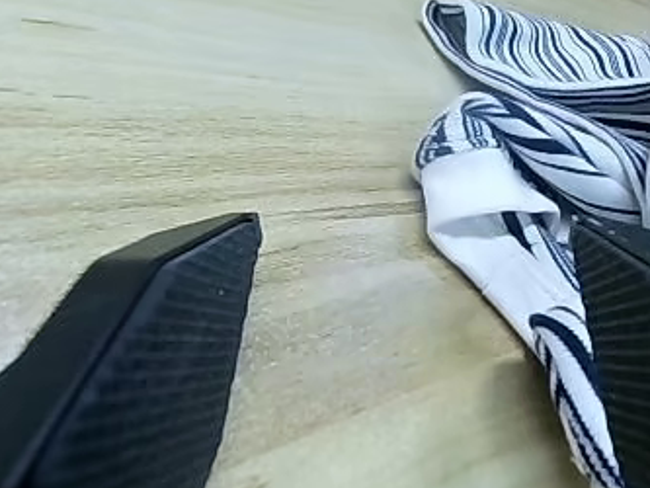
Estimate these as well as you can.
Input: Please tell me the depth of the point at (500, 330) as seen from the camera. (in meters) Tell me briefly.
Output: The point at (500, 330) has a depth from the camera of 0.140 m.
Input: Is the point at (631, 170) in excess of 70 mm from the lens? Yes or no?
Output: Yes.
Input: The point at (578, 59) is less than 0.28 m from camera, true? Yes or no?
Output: Yes.
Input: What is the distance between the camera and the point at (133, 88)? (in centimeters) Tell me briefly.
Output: Along the camera's viewing axis, the point at (133, 88) is 13.1 cm out.
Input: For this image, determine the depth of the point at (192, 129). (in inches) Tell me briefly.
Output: In camera coordinates, the point at (192, 129) has a depth of 5.2 in.
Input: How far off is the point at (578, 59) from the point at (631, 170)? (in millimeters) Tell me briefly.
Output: Between the point at (631, 170) and the point at (578, 59), the distance is 80 mm.
